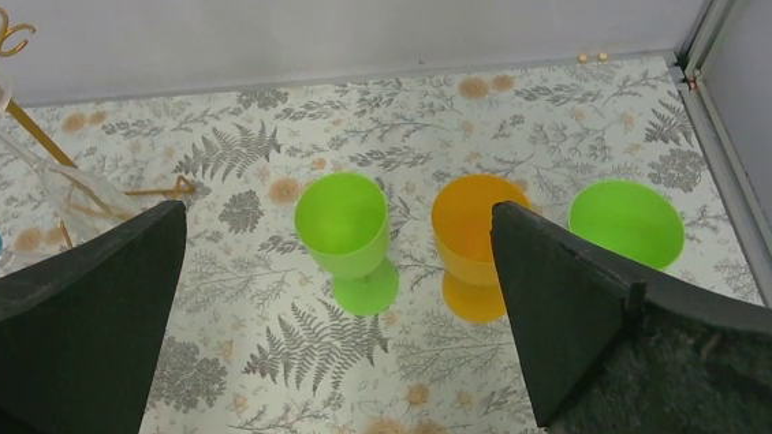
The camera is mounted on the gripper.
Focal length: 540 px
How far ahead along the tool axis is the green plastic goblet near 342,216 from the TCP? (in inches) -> Around 8.0 inches to go.
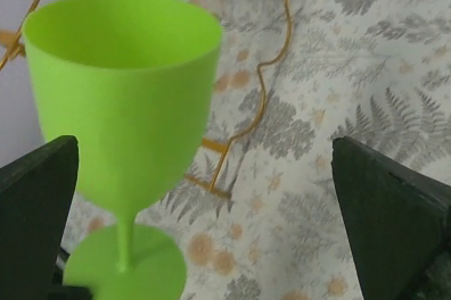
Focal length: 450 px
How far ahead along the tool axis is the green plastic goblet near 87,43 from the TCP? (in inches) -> Around 2.9 inches to go.
